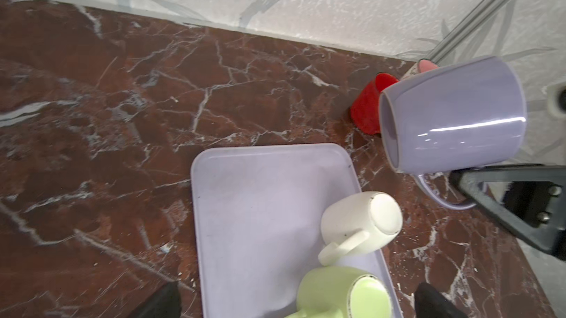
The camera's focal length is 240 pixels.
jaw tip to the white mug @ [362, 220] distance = 21 cm
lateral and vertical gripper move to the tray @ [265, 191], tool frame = left by 5 cm and down by 11 cm
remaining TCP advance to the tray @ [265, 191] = 24 cm
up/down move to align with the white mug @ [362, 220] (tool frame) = down by 10 cm
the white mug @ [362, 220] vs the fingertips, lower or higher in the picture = higher
